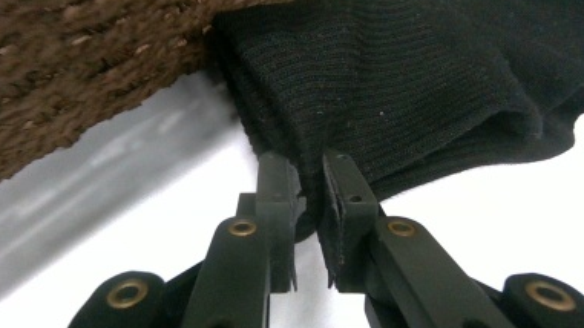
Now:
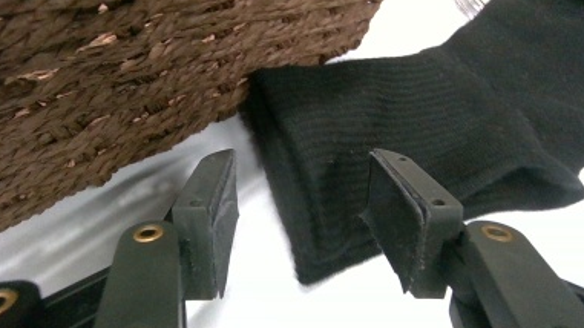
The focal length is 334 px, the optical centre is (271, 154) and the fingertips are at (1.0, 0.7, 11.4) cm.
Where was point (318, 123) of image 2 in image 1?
[299, 67]
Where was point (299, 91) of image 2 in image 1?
[271, 33]
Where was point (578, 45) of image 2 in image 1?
out of view
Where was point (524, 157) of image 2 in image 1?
[507, 100]
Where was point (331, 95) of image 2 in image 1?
[309, 35]
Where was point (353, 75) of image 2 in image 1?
[330, 12]
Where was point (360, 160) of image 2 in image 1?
[345, 108]
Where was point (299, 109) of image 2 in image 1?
[275, 54]
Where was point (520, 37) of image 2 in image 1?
out of view
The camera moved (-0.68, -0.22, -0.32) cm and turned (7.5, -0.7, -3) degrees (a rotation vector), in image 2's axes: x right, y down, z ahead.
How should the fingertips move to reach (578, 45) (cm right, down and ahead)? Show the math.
Match in image 1: out of view, so can't triangulate
Estimated depth ~ 16.3 cm
Right of the camera = (x - centre x) * depth / focal length = (578 - 271) * 16.3 / 334 = 15.0 cm
Down from the camera = (y - centre y) * depth / focal length = (45 - 154) * 16.3 / 334 = -5.3 cm
From the fingertips = (right, down, depth) - fingertips = (15.0, -5.3, 16.3) - (1.0, 0.7, 11.4) = (14.0, -6.0, 4.9) cm
Between the fingers? no
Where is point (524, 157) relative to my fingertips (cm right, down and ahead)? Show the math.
Match in image 1: (507, 100)
Lens distortion: small, but the shift is too small to rely on once the turn is undone
Estimated depth ~ 12.3 cm
Right of the camera = (x - centre x) * depth / focal length = (524 - 271) * 12.3 / 334 = 9.3 cm
Down from the camera = (y - centre y) * depth / focal length = (157 - 154) * 12.3 / 334 = 0.1 cm
From the fingertips = (right, down, depth) - fingertips = (9.3, 0.1, 12.3) - (1.0, 0.7, 11.4) = (8.3, -0.6, 0.9) cm
Between the fingers? no
